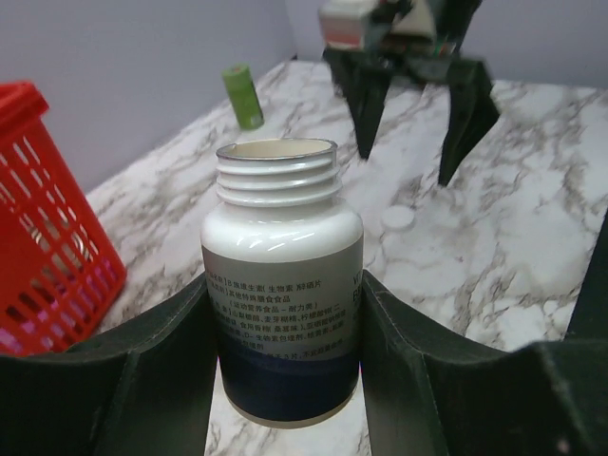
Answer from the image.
What length does the bottle at (281, 241) have (cm)? Answer in JSON.
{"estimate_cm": 8.9}
Am I right that the bottle at (281, 241) is wider than 2.2 centimeters? Answer in JSON.
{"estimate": true}
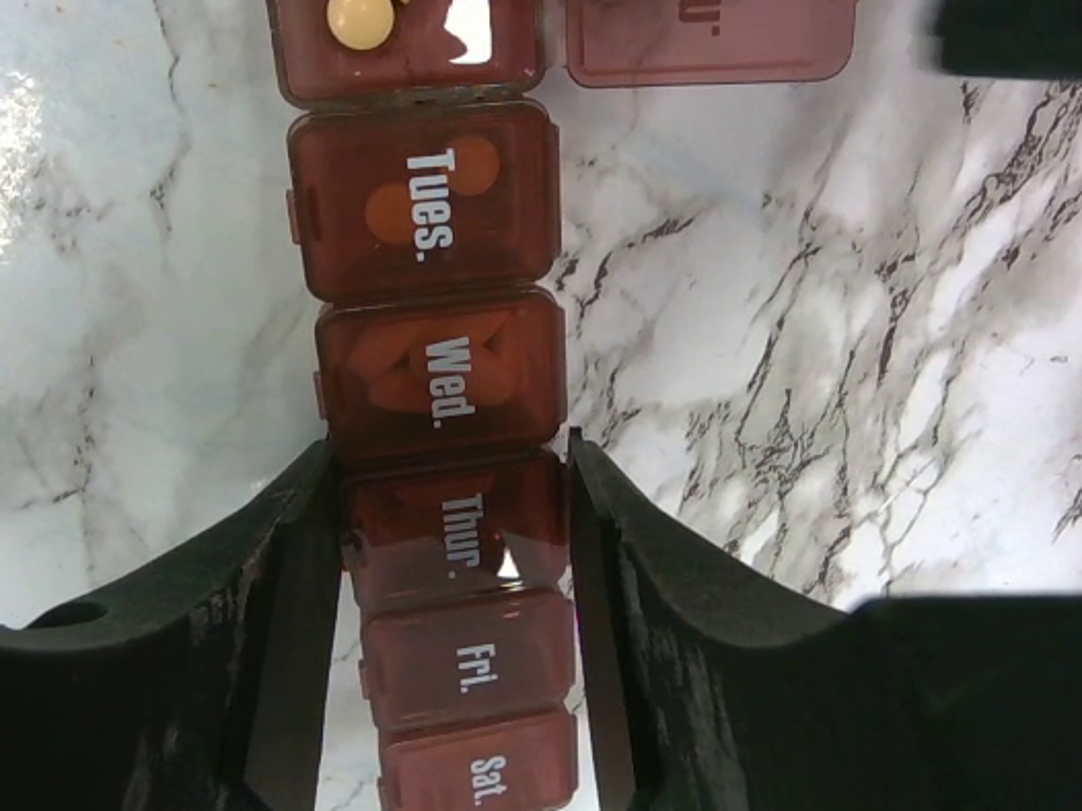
What length does the pill box at (414, 202) have (cm)? Answer in JSON.
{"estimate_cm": 4.0}
Am I right that the pill box at (414, 202) is wider than 6 centimeters? Answer in JSON.
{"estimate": false}
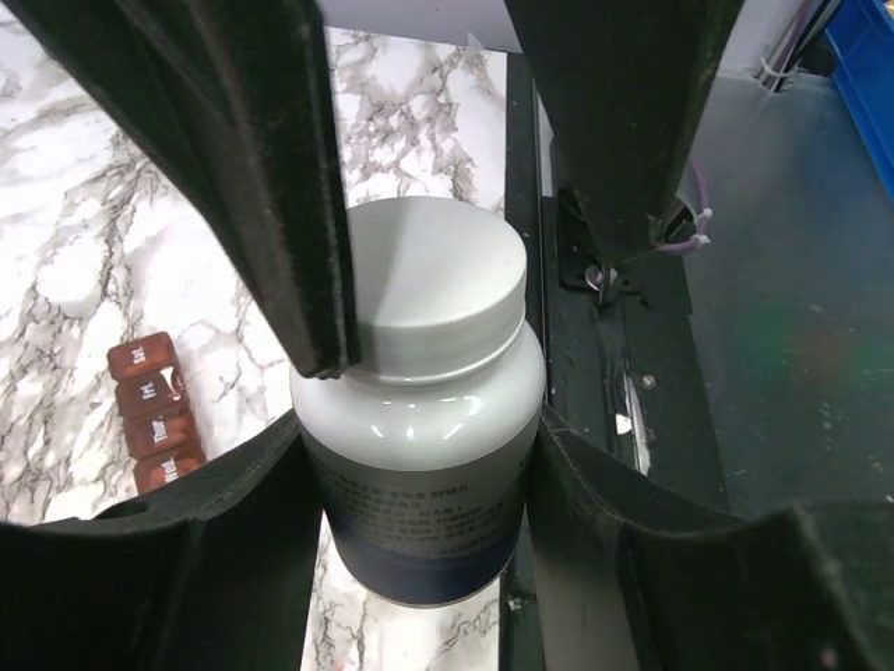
Am I right that the white pill bottle at (421, 436) is wider than 10 centimeters? Answer in JSON.
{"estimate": false}
